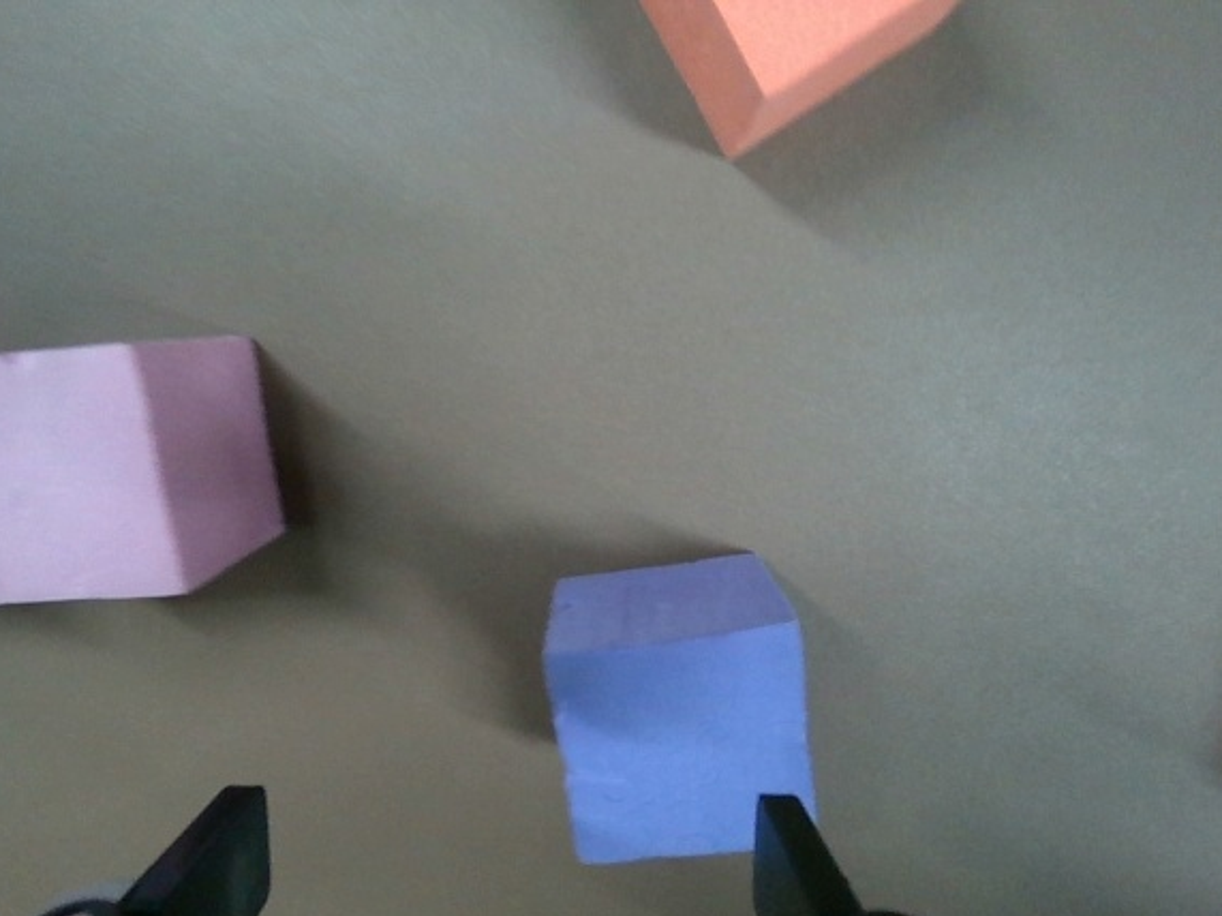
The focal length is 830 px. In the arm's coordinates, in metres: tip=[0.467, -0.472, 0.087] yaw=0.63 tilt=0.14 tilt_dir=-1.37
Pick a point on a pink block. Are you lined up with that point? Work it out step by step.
Pink block: at (84, 471)
Going straight down, the gripper lands at: (549, 660)
Error right in the image ≈ -0.101 m
Error up in the image ≈ 0.069 m
Image right, in the arm's axes = (cos(yaw), sin(yaw)) = (cos(0.63), sin(0.63)) = (0.808, 0.589)
Image up, in the arm's axes = (-sin(yaw), cos(yaw)) = (-0.589, 0.808)
Move = error right × image right + error up × image up = -0.101 × (0.808, 0.589) + 0.069 × (-0.589, 0.808) = (-0.122, -0.004) m
New position = tip + move = (0.467, -0.472) + (-0.122, -0.004) = (0.345, -0.476) m
Distance to move = √((-0.122)² + (-0.004)²) = 0.122 m
Lined up (within 0.02 m)? 0.122 ≥ 0.02, so no
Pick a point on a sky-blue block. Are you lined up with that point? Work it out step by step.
Sky-blue block: at (675, 664)
Going straight down, the gripper lands at: (549, 660)
Error right in the image ≈ 0.034 m
Error up in the image ≈ 0.025 m
Image right, in the arm's axes = (cos(yaw), sin(yaw)) = (cos(0.63), sin(0.63)) = (0.808, 0.589)
Image up, in the arm's axes = (-sin(yaw), cos(yaw)) = (-0.589, 0.808)
Move = error right × image right + error up × image up = 0.034 × (0.808, 0.589) + 0.025 × (-0.589, 0.808) = (0.013, 0.040) m
New position = tip + move = (0.467, -0.472) + (0.013, 0.040) = (0.480, -0.432) m
Distance to move = √(0.013² + 0.040²) = 0.042 m
Lined up (within 0.02 m)? 0.042 ≥ 0.02, so no
